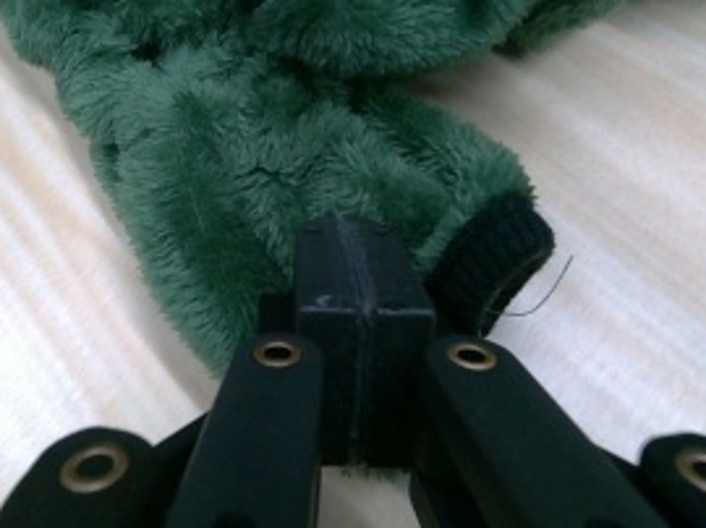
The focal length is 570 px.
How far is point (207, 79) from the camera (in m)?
0.11
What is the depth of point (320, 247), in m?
0.09
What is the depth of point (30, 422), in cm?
10.9
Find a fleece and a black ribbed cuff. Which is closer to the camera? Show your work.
Fleece: pixel (254, 129), depth ≈ 10.5 cm
Black ribbed cuff: pixel (495, 257), depth ≈ 8.4 cm
Depths: 8.4 < 10.5
Answer: black ribbed cuff
